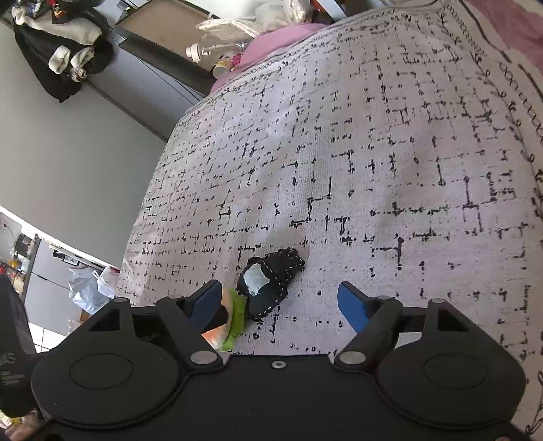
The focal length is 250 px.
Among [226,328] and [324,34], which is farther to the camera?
[324,34]

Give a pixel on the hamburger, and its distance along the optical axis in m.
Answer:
(230, 319), 0.205 m

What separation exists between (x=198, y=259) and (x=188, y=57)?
0.701 metres

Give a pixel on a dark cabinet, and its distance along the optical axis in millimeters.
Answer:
(152, 84), 1157 millimeters

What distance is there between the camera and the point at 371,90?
0.245m

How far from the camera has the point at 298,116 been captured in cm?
30.7

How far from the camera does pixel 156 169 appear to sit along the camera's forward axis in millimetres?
586

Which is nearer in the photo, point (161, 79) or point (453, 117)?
point (453, 117)

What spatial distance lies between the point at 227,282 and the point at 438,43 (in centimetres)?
39.5

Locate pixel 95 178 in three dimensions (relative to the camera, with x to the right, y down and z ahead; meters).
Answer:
(-1.084, -0.263, 1.193)

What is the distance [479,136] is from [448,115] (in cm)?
3.8

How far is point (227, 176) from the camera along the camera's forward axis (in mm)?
364

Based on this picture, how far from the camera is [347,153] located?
23.0 cm

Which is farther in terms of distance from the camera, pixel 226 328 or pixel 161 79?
pixel 161 79

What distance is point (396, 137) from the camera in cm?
20.3

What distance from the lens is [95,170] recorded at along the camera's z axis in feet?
3.926

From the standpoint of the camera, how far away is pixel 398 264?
16.5cm

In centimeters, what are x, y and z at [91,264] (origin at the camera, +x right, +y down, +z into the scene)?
(-119.2, 25.9, 127.4)

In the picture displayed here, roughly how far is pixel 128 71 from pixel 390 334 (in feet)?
5.256
